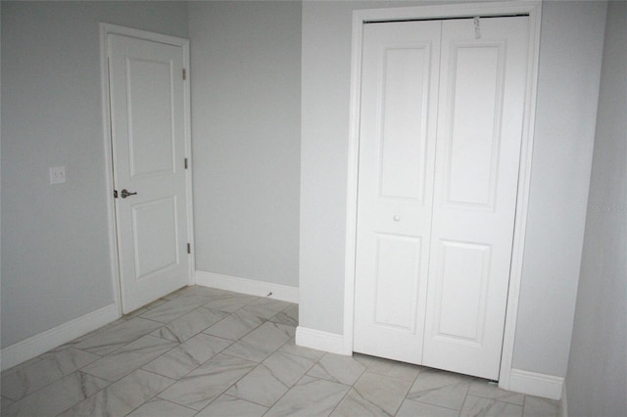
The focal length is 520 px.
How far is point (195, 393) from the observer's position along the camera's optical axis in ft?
9.15

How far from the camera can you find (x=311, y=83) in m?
3.07

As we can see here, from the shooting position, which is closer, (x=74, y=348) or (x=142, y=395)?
(x=142, y=395)

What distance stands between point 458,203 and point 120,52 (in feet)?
8.08

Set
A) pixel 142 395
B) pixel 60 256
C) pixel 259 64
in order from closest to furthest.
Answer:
1. pixel 142 395
2. pixel 60 256
3. pixel 259 64

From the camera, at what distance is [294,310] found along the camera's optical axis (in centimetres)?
398

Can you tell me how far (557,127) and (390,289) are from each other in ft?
4.18

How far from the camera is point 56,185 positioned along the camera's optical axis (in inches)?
126

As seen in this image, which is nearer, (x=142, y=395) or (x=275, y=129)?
(x=142, y=395)

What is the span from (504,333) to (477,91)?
1332 mm

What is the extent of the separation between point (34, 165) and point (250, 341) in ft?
5.63

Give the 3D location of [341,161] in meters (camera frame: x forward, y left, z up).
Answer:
(3.06, -0.17, 0.28)

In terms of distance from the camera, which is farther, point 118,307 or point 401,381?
point 118,307

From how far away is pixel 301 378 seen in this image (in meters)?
2.98

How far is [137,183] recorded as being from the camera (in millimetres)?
3799

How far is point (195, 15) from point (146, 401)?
2.93 m

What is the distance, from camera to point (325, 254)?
322 cm

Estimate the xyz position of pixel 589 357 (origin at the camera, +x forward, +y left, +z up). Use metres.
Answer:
(2.02, -1.08, -0.58)

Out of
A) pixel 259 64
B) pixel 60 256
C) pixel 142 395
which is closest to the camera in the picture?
pixel 142 395

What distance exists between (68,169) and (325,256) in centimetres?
171

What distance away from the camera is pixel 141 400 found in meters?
2.71

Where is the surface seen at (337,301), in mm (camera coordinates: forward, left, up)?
(3234, -150, -579)

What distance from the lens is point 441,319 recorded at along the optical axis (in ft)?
9.84
